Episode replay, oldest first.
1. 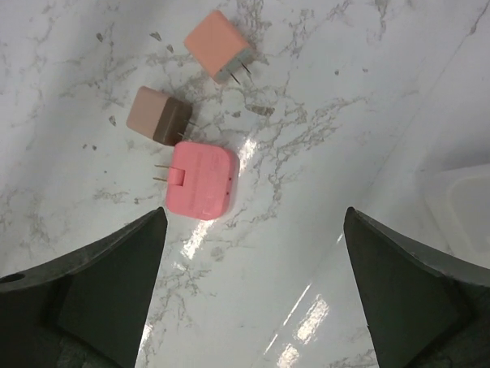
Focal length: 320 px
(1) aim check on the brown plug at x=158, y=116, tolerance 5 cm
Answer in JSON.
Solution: {"value": false}
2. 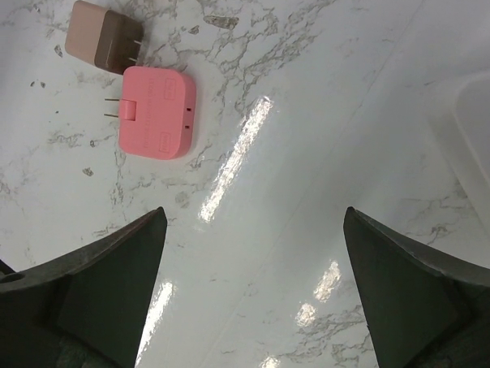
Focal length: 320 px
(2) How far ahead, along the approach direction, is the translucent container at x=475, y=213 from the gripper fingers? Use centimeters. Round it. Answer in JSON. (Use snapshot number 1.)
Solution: {"value_cm": 3}
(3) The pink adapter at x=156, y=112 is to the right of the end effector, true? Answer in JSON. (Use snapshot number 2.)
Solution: {"value": false}
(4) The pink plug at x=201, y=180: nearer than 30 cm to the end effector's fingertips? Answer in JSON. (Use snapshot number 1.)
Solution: {"value": true}
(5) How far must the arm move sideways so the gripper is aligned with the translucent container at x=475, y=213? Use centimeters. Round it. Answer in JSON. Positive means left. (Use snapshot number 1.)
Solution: {"left_cm": -14}
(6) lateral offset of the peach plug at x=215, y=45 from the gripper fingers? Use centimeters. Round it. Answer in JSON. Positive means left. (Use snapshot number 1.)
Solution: {"left_cm": 3}
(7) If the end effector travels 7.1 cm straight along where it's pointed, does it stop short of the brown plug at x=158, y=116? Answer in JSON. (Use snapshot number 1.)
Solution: {"value": true}
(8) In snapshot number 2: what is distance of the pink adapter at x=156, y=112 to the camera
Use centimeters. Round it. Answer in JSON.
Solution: {"value_cm": 23}
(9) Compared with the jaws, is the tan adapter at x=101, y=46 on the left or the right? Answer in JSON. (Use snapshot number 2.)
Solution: {"value": "left"}
